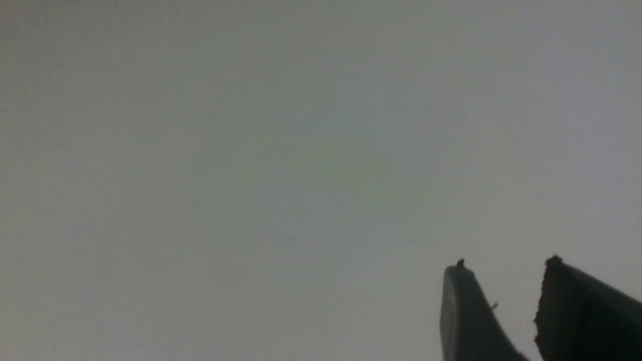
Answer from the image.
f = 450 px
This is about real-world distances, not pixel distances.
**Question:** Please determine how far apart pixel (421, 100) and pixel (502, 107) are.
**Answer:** around 6.7 cm

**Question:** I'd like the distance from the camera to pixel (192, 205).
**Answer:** around 37.9 cm

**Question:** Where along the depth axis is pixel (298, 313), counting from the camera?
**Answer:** around 37.1 cm

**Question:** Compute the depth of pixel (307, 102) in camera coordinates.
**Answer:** around 38.4 cm

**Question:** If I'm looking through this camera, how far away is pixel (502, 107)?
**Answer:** around 38.2 cm

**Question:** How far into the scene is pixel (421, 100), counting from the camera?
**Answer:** around 38.3 cm

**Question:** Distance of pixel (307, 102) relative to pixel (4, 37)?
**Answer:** around 27.0 cm

